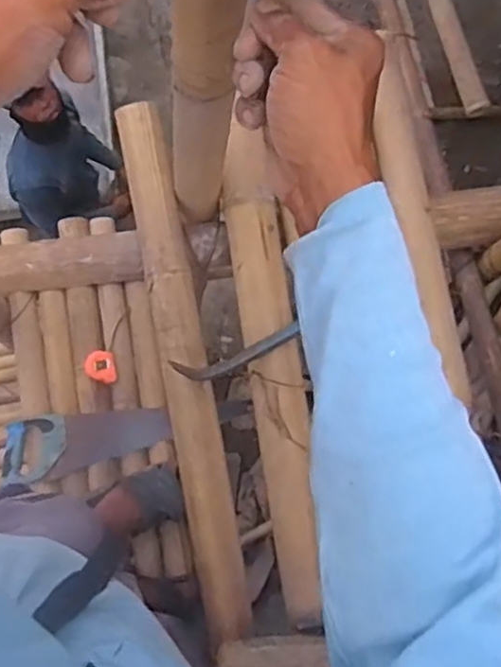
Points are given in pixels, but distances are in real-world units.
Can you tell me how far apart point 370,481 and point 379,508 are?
0.041 feet

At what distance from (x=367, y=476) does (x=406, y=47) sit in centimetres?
157.6

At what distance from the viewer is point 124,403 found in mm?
1497

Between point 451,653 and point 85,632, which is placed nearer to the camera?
point 451,653

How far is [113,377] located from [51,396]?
13.7 cm

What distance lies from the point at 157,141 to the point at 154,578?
943 millimetres

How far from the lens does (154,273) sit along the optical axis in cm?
86.2

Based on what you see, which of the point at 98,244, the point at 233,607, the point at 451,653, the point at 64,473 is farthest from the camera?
the point at 64,473

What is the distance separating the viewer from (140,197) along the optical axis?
0.87 meters

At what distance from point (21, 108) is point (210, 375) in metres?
1.63

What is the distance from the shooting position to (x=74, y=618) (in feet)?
1.65

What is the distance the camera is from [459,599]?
33.6 centimetres

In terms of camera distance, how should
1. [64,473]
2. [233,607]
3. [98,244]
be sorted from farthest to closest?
1. [64,473]
2. [98,244]
3. [233,607]

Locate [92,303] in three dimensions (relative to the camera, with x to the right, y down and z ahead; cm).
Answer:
(-33.5, -6.7, 151.1)

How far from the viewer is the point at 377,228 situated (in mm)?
347

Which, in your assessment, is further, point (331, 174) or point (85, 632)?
point (85, 632)

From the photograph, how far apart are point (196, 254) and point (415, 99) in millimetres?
979

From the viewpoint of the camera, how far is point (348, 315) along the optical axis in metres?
0.36

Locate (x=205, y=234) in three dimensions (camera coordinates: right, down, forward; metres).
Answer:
(-0.060, -0.130, 0.922)

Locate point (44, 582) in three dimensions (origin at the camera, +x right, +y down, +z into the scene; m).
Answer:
(-0.146, 0.171, 0.528)

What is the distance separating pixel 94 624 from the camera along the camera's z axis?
51.2cm

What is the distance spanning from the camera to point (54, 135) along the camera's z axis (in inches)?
87.66

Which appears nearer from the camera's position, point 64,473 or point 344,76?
point 344,76
